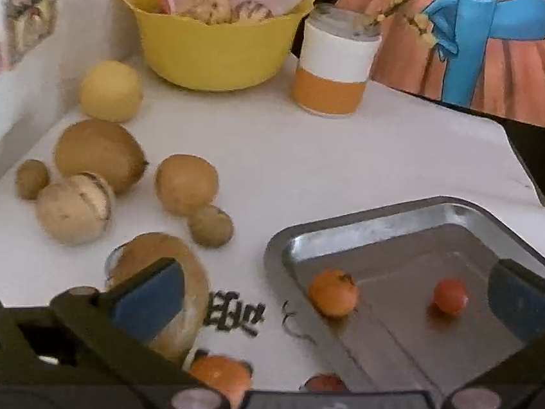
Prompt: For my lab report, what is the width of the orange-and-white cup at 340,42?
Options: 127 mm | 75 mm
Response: 75 mm

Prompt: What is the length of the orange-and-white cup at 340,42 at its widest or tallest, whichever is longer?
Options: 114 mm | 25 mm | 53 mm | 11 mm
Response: 114 mm

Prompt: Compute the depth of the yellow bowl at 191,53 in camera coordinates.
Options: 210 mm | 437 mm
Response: 437 mm

